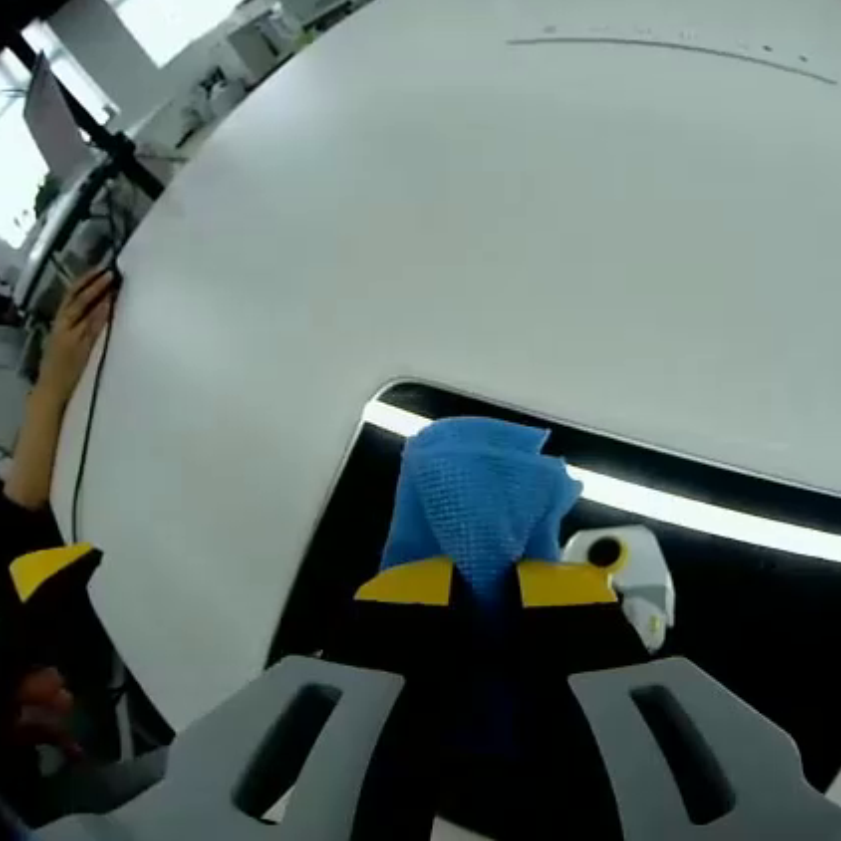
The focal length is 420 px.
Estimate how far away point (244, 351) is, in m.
0.219
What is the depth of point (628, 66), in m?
0.231
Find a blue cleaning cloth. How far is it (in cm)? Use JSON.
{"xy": [483, 501], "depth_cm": 10.4}
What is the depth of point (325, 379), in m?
0.189
